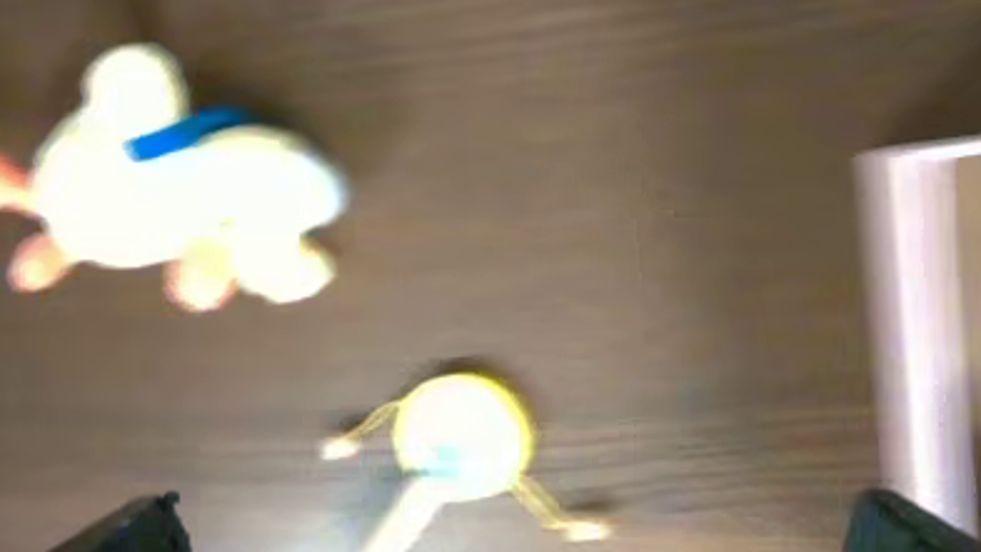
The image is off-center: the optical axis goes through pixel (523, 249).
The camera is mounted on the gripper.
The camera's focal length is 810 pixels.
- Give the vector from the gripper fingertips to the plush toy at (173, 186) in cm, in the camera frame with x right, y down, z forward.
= [-13.0, -5.7, 20.8]
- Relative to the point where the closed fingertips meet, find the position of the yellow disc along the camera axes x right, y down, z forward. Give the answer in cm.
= [-2.4, 4.0, 22.9]
